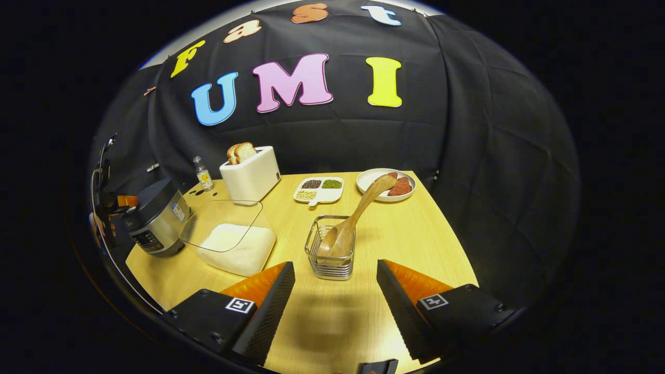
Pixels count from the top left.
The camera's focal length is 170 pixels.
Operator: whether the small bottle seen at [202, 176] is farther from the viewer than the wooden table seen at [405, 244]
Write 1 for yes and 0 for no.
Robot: 1
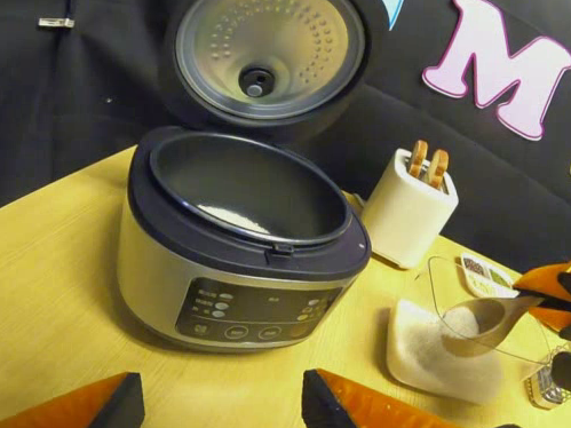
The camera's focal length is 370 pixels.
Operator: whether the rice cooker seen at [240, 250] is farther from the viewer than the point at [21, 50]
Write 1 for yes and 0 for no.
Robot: 0
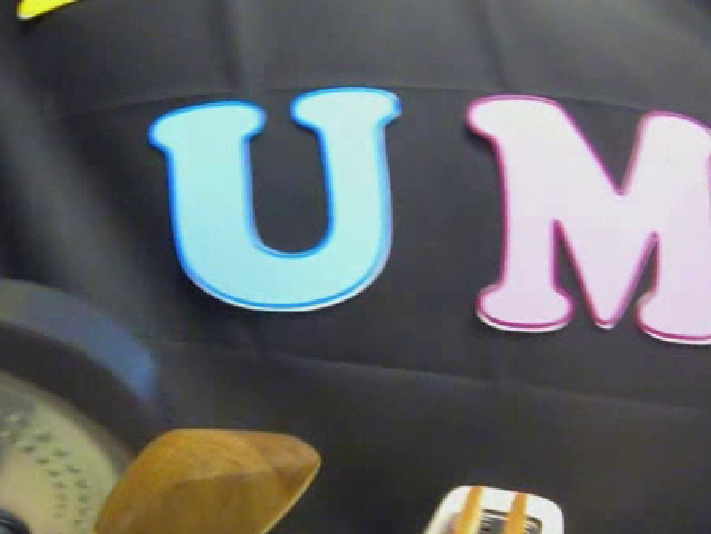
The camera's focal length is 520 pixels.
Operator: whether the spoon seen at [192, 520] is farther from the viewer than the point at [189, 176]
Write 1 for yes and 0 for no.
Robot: 0
